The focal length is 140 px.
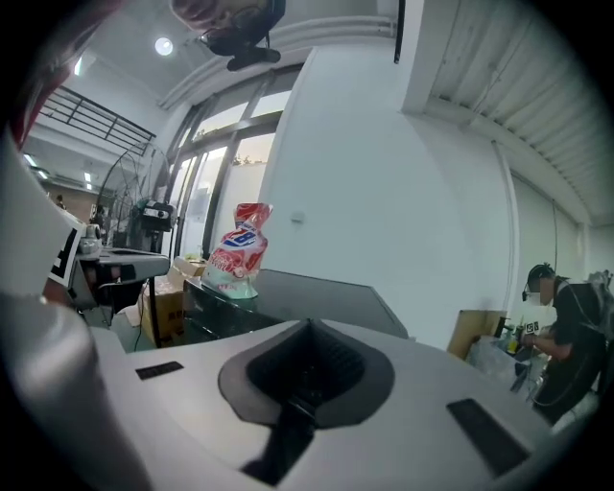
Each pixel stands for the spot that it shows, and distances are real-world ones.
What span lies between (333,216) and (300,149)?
28.84 inches

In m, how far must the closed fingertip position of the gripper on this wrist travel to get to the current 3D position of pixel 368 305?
0.393

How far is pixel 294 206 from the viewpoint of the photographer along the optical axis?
1174mm

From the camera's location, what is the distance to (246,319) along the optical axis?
11.04 inches

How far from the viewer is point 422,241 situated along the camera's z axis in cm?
92.6

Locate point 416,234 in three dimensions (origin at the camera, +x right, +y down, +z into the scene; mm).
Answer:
(799, -92, 940)

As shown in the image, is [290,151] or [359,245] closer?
[359,245]

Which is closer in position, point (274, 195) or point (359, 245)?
point (359, 245)

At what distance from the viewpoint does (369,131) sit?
3.492 feet

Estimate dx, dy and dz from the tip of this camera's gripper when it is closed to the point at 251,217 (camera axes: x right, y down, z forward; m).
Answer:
(-0.161, -0.139, 0.294)

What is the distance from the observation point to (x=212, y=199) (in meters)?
1.849

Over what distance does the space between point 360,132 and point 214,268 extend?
4.936ft

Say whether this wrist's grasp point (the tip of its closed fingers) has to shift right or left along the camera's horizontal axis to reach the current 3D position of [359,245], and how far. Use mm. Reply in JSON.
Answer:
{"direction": "right", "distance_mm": 371}

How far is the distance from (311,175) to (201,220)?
6.008ft

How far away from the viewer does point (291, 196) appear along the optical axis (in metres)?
1.186

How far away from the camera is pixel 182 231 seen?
203.0 centimetres

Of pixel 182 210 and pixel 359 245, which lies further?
pixel 182 210

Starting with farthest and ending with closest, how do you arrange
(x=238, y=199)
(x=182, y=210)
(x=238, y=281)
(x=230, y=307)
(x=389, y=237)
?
(x=182, y=210), (x=238, y=199), (x=389, y=237), (x=238, y=281), (x=230, y=307)

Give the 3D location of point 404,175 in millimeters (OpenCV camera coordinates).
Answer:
(764, -581, 982)

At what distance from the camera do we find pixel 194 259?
1.430 meters

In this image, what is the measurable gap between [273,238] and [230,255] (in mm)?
860

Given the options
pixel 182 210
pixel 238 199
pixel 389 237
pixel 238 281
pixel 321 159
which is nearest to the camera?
pixel 238 281

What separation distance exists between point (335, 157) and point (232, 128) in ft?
6.676

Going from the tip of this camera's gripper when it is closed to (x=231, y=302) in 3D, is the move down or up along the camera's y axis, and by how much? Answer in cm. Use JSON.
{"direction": "down", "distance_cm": 7.5}

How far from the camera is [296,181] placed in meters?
1.182

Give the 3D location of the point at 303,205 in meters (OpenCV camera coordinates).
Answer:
(-0.050, -0.335, 1.155)

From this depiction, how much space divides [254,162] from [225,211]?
0.788m
